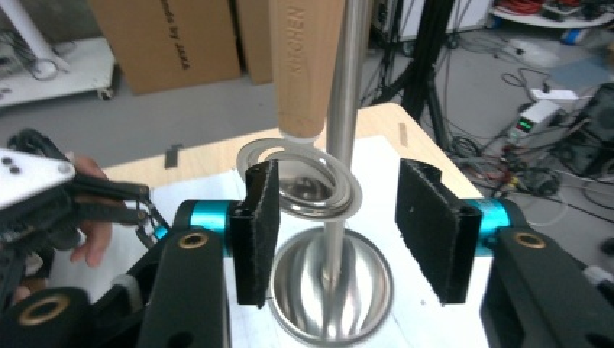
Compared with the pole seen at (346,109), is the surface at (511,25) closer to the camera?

No

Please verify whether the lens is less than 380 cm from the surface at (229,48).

Yes

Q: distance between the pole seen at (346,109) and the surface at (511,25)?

295.8 cm or so.

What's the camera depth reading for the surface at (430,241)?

Looks like 8.5 cm.

